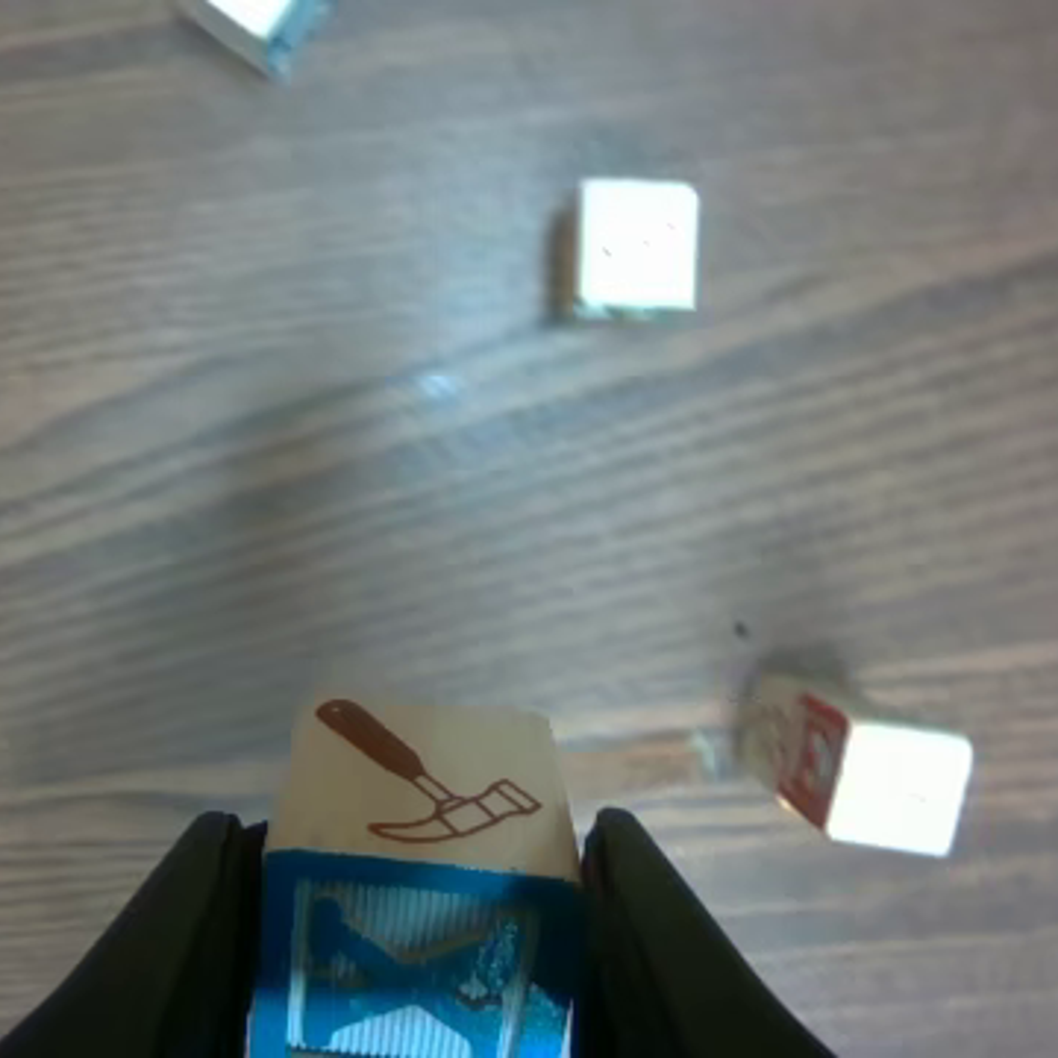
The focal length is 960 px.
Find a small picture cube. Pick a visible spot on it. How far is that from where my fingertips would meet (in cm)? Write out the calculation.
Where the fingertips would meet: at (379, 869), depth ≈ 9.5 cm
Small picture cube: at (636, 218), depth ≈ 24.3 cm
Forward = object depth − fingertip depth = 24.3 − 9.5 = 14.8 cm
Right of the fingertips ≈ 6.4 cm
Down from the fingertips ≈ -11.3 cm
Total distance = √(forward² + right² + down²) = √(14.8² + 6.4² + (-11.3)²) = 19.7 cm
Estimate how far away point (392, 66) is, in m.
0.267
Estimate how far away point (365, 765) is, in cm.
9.7
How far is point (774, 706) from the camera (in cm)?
27.0
